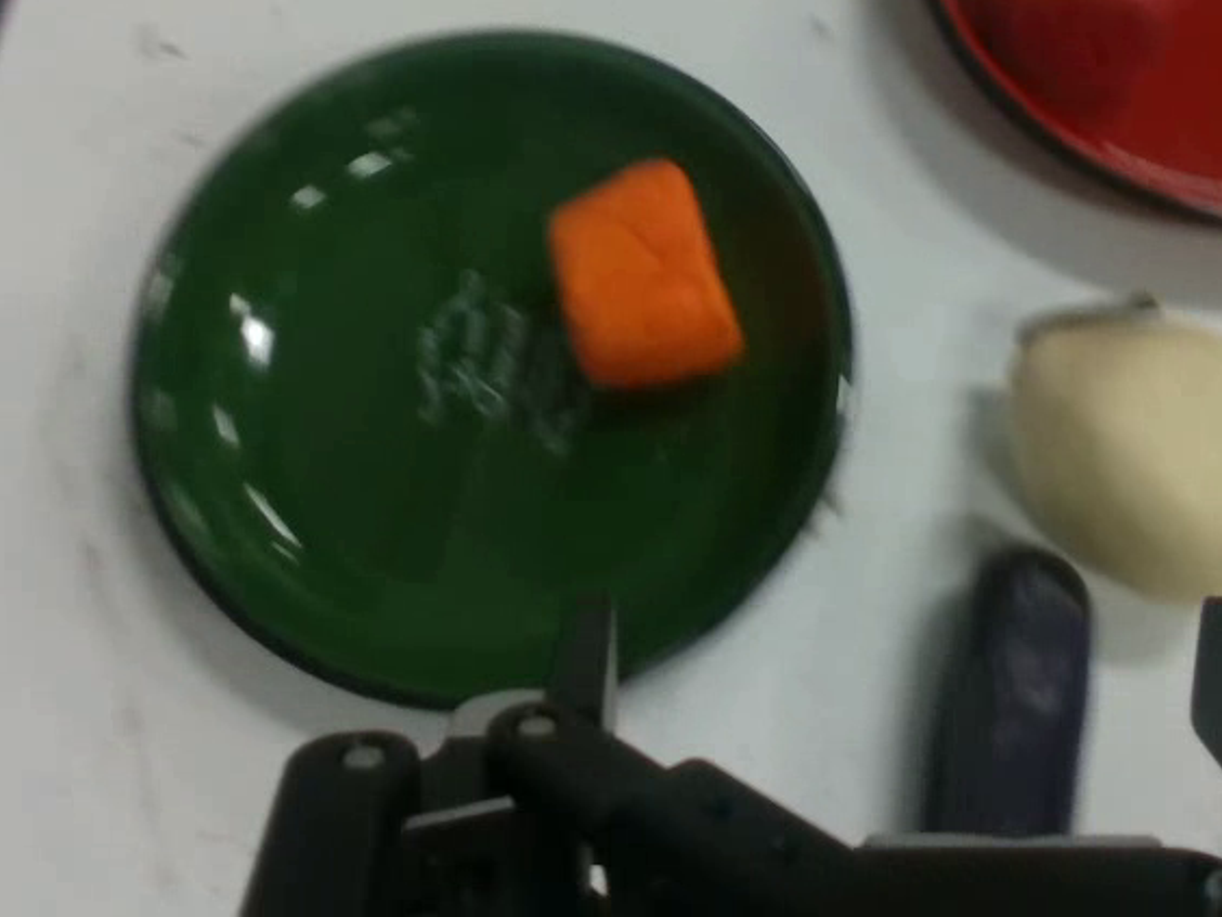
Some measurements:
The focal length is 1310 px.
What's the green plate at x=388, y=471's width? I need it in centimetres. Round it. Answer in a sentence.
The true width of the green plate at x=388, y=471 is 22 centimetres.
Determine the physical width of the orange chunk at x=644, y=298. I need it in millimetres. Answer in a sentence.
Measured across, the orange chunk at x=644, y=298 comes to 47 millimetres.
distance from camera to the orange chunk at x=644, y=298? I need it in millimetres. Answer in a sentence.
The orange chunk at x=644, y=298 is at a depth of 382 millimetres.
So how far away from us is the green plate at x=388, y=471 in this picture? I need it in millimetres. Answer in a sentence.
In this image, the depth of the green plate at x=388, y=471 is roughly 419 millimetres.
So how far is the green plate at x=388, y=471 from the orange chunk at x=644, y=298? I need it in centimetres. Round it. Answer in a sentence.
The actual distance between the green plate at x=388, y=471 and the orange chunk at x=644, y=298 is close to 10 centimetres.
